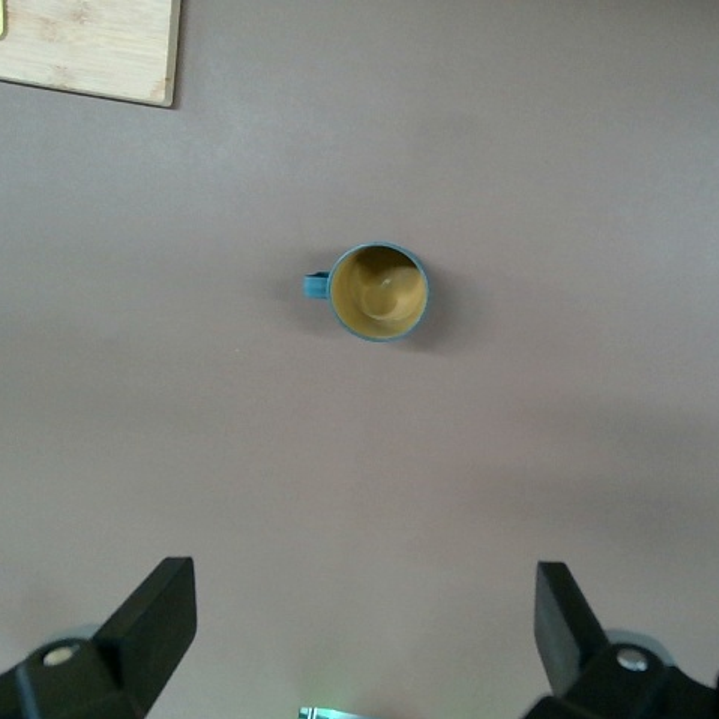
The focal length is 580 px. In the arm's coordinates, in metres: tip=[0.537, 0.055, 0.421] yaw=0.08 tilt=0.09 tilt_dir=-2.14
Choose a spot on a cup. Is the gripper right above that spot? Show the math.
Cup: pixel (373, 288)
Spot straight below the gripper: (415, 344)
Error right in the image ≈ -0.042 m
Error up in the image ≈ 0.056 m
Image right, in the arm's axes = (cos(yaw), sin(yaw)) = (cos(0.08), sin(0.08)) = (0.997, 0.080)
Image up, in the arm's axes = (-sin(yaw), cos(yaw)) = (-0.080, 0.997)
Move = error right × image right + error up × image up = -0.042 × (0.997, 0.080) + 0.056 × (-0.080, 0.997) = (-0.046, 0.052) m
New position = tip + move = (0.537, 0.055) + (-0.046, 0.052) = (0.491, 0.107) m
Length of the move = √((-0.046)² + 0.052²) = 0.069 m
Lined up (within 0.02 m)? 0.069 ≥ 0.02, so no
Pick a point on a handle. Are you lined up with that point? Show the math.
Handle: pixel (317, 284)
Spot straight below the gripper: (415, 344)
Error right in the image ≈ -0.079 m
Error up in the image ≈ 0.065 m
Image right, in the arm's axes = (cos(yaw), sin(yaw)) = (cos(0.08), sin(0.08)) = (0.997, 0.080)
Image up, in the arm's axes = (-sin(yaw), cos(yaw)) = (-0.080, 0.997)
Move = error right × image right + error up × image up = -0.079 × (0.997, 0.080) + 0.065 × (-0.080, 0.997) = (-0.084, 0.058) m
New position = tip + move = (0.537, 0.055) + (-0.084, 0.058) = (0.453, 0.113) m
Length of the move = √((-0.084)² + 0.058²) = 0.102 m
Lined up (within 0.02 m)? 0.102 ≥ 0.02, so no
